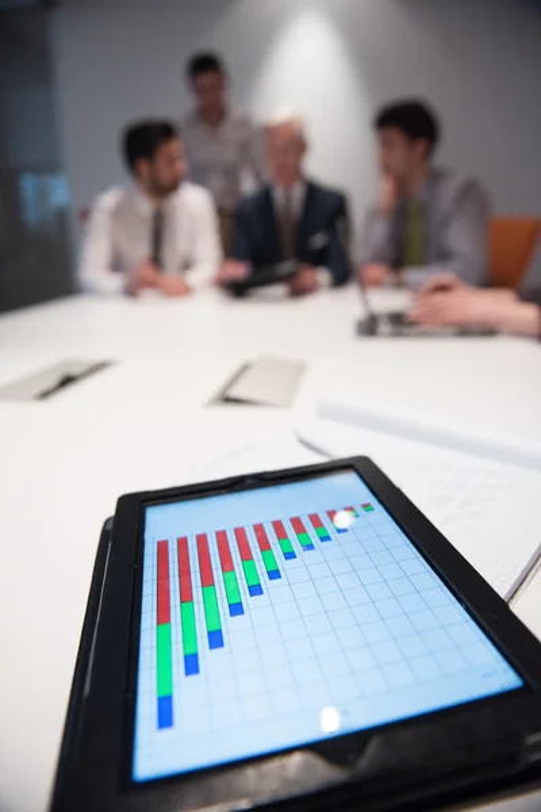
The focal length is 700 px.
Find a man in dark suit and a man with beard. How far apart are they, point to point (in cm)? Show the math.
Man in dark suit: at (291, 219), depth: about 250.1 cm
Man with beard: at (152, 222), depth: about 250.2 cm
Offset in the image plane: about 50.0 cm
Depth offset = 250.2 - 250.1 = 0.1 cm
Distance = sqrt(offset in the image plane^2 + depth offset^2) = sqrt(50.0^2 + 0.1^2) = 50.0 cm
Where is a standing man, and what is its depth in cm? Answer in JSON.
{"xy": [218, 141], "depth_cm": 332.0}
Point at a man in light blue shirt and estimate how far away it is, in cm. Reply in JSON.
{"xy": [421, 207], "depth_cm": 233.7}
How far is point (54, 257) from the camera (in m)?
3.957
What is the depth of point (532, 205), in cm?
360.7
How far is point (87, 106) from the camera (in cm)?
366.6
